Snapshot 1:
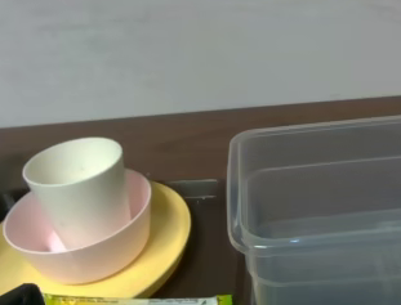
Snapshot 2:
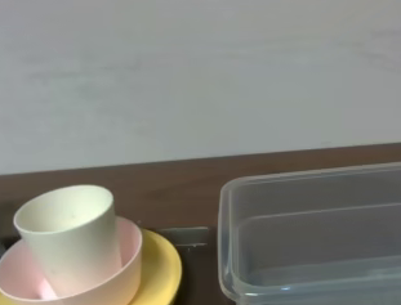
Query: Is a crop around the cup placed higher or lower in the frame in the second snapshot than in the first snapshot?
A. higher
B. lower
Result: B
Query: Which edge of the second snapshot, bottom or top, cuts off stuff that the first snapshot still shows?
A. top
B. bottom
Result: B
